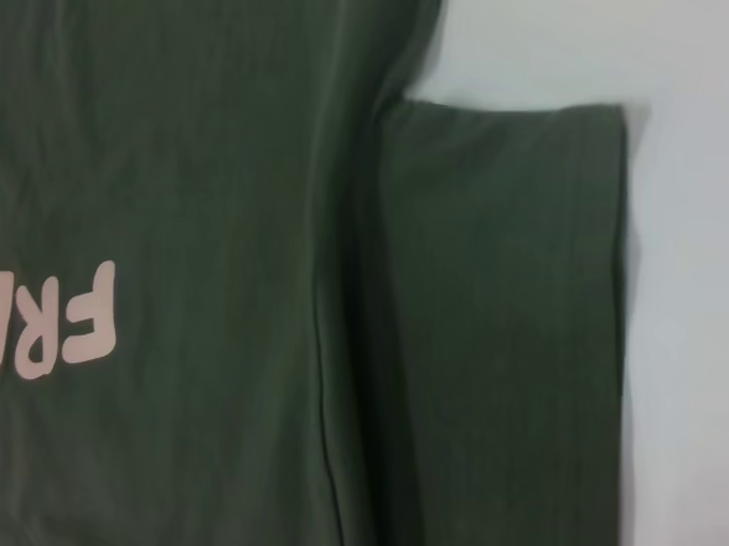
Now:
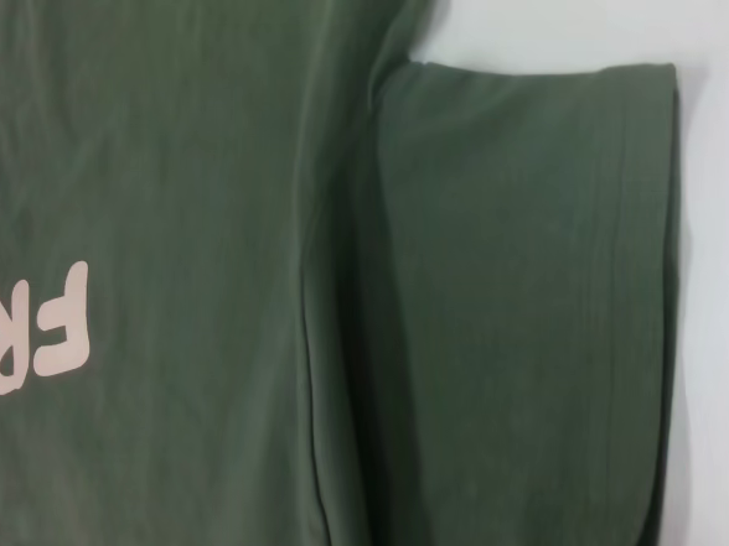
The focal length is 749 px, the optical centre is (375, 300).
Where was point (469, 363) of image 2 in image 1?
[451, 353]
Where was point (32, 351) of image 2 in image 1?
[61, 340]
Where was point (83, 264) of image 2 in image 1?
[111, 263]
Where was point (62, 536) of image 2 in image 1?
[90, 502]
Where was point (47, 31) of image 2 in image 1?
[73, 52]
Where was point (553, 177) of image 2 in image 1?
[523, 201]
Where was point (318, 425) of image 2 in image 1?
[323, 403]
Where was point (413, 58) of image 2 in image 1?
[407, 97]
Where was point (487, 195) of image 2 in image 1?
[469, 213]
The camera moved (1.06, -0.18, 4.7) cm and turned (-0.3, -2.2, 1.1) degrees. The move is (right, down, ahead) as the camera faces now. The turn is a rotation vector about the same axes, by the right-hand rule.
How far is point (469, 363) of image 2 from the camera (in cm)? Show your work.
Match in image 1: (451, 353)
Lens distortion: small
Corrected for the turn = (451, 353) rotated by (0.3, 2.2, -1.1) degrees = (481, 348)
Shift in y = 348 − 363 = -15 px
Pixels from centre = 348 − 300 = 48 px
Depth = (focal length × move down − pixels from centre × move ahead) ÷ shift = (749 × (-0.18) − 48 × 4.7) ÷ (-15) = (-134.82 − 225.6) ÷ (-15) = -360.42 ÷ (-15) = 24.0 cm
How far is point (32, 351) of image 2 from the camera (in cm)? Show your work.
Match in image 1: (61, 340)
Lens distortion: small
Corrected for the turn = (61, 340) rotated by (0.3, 2.2, -1.1) degrees = (95, 341)
Shift in x = 95 − 32 = 63 px
Pixels from centre = 95 − 375 = -280 px
Depth = (focal length × move right − pixels from centre × move ahead) ÷ shift = (749 × 1.06 − (-280) × 4.7) ÷ 63 = (793.94 − (-1316)) ÷ 63 = 2109.94 ÷ 63 = 33.5 cm
